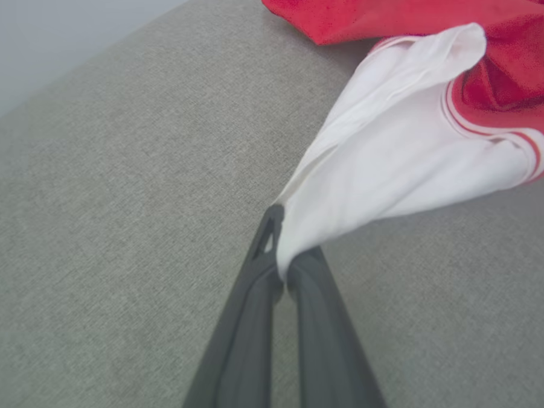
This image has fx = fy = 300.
What is the depth value of pixel x=133, y=96?
1: 13 centimetres
2: 25 centimetres
2: 25 centimetres
Using depth, how far is pixel x=359, y=284 from pixel x=395, y=104?
1: 17 centimetres
2: 10 centimetres
2: 10 centimetres
Can you measure pixel x=523, y=44 to pixel x=537, y=192?
1: 19 centimetres
2: 10 centimetres
2: 10 centimetres
